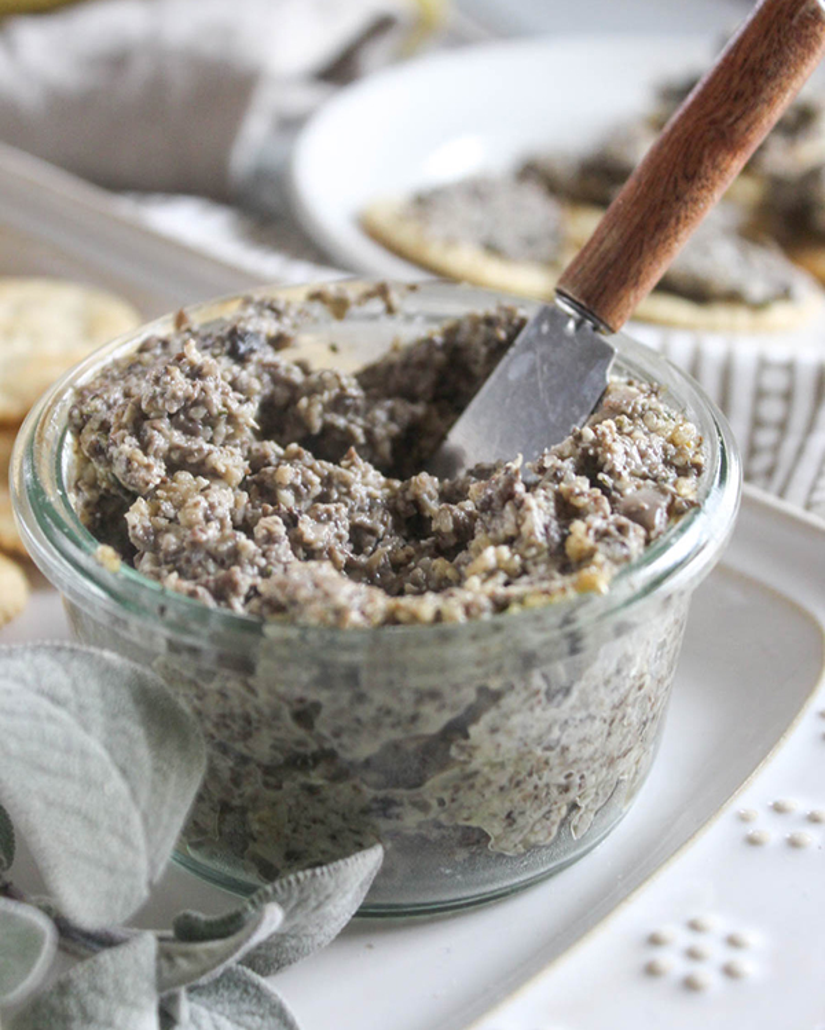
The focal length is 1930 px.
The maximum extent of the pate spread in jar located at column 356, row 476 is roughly 8.7 cm.
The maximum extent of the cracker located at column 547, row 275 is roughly 10.7 cm.
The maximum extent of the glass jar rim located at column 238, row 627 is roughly 10.0 cm.
